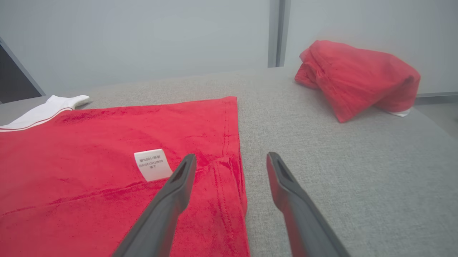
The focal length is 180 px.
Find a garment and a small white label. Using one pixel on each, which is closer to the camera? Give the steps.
Garment: at (363, 77), depth ≈ 20.9 cm
Small white label: at (150, 159), depth ≈ 15.0 cm
Compare the depths: 15.0 < 20.9
Closer: small white label
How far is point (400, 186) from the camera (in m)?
0.160
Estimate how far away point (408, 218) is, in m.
0.141
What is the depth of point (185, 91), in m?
0.325
